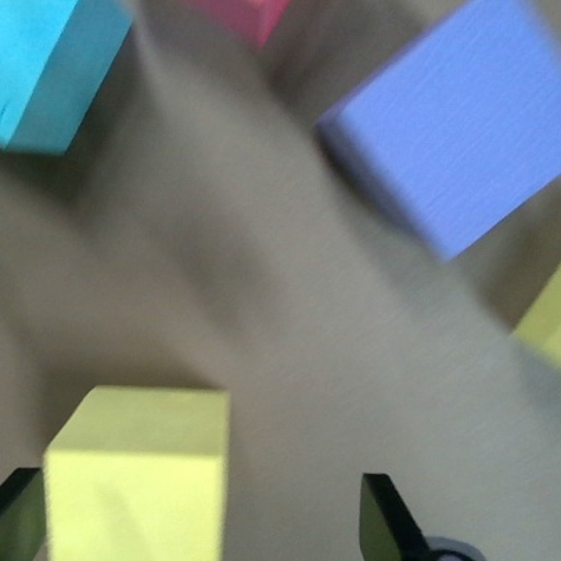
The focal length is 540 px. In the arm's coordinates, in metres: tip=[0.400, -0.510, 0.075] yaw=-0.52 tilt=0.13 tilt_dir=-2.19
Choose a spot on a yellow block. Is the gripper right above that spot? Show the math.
Yellow block: pixel (136, 464)
Where the gripper would land: (210, 441)
Offset right in the picture ≈ -0.026 m
Offset up in the picture ≈ -0.002 m
Picture right, in the arm's axes = (cos(yaw), sin(yaw)) = (cos(-0.52), sin(-0.52)) = (0.868, -0.497)
Picture up, in the arm's axes = (-sin(yaw), cos(yaw)) = (0.497, 0.868)
Move = offset right × picture right + offset up × picture up = -0.026 × (0.868, -0.497) + (-0.002) × (0.497, 0.868) = (-0.024, 0.011) m
Goal = tip + move = (0.400, -0.510) + (-0.024, 0.011) = (0.376, -0.499) m
Length of the move = √((-0.024)² + 0.011²) = 0.026 m
Lined up (within 0.02 m)? 0.026 ≥ 0.02, so no
